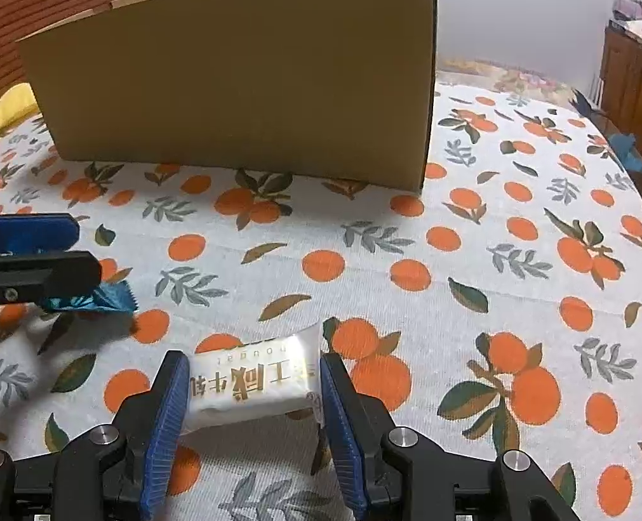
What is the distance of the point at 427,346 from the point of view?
0.155m

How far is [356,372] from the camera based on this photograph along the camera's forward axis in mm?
148

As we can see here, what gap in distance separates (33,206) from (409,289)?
27.4 cm

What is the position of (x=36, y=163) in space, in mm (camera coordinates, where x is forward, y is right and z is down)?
(296, -270, -97)

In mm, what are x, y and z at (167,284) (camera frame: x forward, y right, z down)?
(181, -75, 12)

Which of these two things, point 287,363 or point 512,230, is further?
point 512,230

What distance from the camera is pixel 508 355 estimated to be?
149 millimetres

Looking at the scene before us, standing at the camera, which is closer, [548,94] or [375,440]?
[375,440]

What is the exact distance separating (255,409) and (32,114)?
2.590 feet

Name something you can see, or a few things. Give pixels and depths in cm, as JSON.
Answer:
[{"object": "white nougat packet", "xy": [256, 386], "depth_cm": 10.7}]

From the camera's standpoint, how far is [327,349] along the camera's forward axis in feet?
0.508

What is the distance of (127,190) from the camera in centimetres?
24.4

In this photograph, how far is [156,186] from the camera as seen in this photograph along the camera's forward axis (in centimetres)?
24.6

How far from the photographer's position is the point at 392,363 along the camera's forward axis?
0.150 m

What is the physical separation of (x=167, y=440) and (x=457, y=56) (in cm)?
226.8

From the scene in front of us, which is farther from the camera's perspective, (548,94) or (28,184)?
(548,94)

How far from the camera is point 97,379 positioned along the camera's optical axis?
0.467 ft

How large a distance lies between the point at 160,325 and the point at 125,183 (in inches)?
5.47
